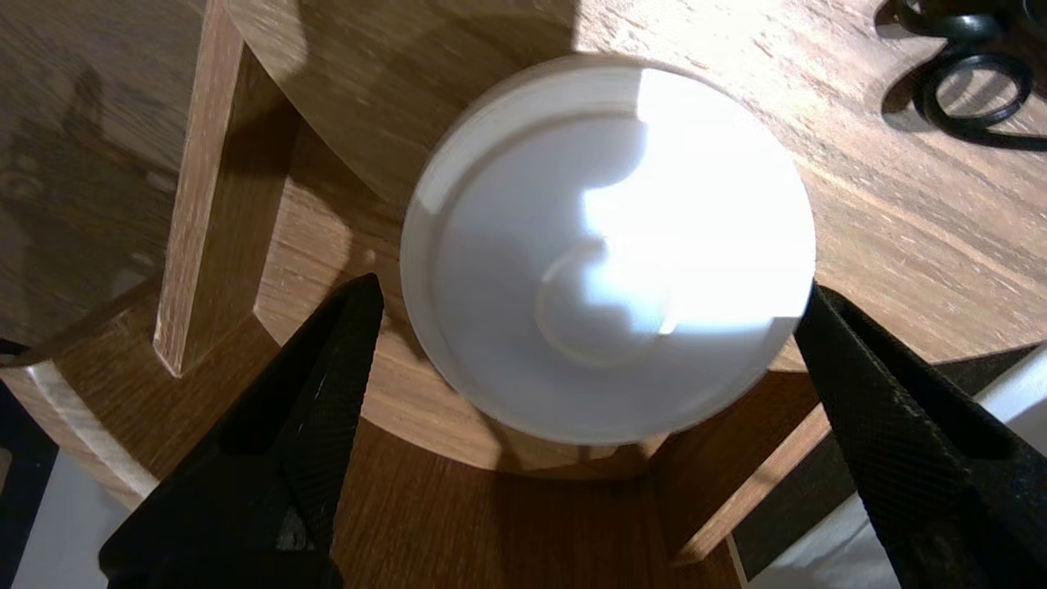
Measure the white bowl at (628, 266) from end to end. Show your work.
Actual size ≈ 7.5 cm
Opposite edges: (433, 156), (777, 351)
Size in pixels = sqrt((777 - 433)^2 + (351 - 156)^2) = 395 px
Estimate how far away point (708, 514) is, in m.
0.255
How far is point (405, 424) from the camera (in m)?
0.320
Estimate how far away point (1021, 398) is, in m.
0.458
